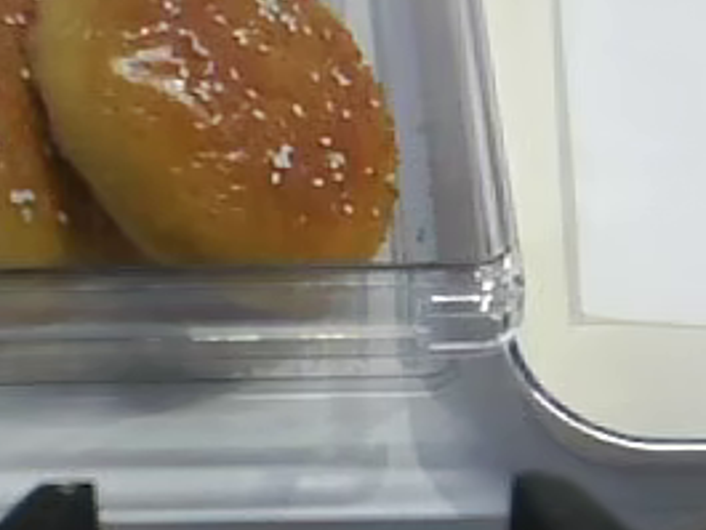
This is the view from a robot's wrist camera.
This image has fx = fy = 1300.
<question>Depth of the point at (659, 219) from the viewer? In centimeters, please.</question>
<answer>I'd say 32.8 cm.</answer>
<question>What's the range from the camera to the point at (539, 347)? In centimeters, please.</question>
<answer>It's about 30.0 cm away.</answer>
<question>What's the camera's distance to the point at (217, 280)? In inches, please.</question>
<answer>The point at (217, 280) sits about 9.7 in away.</answer>
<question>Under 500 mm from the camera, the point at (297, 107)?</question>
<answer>Yes.</answer>
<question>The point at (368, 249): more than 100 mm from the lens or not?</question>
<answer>Yes.</answer>
